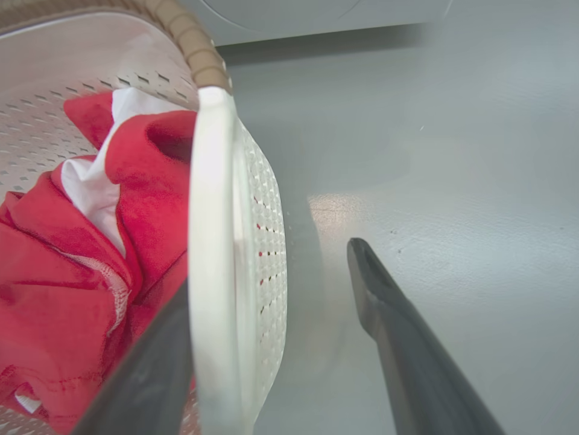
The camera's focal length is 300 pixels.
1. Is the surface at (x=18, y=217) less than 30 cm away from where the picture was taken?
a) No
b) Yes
b) Yes
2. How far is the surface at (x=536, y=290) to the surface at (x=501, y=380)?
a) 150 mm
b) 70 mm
b) 70 mm
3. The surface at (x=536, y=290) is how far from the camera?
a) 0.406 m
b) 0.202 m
b) 0.202 m
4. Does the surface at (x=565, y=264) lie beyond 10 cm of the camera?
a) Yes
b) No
a) Yes
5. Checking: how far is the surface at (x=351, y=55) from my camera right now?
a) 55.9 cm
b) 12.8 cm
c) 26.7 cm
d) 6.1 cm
c) 26.7 cm
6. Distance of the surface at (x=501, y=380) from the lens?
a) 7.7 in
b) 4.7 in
a) 7.7 in
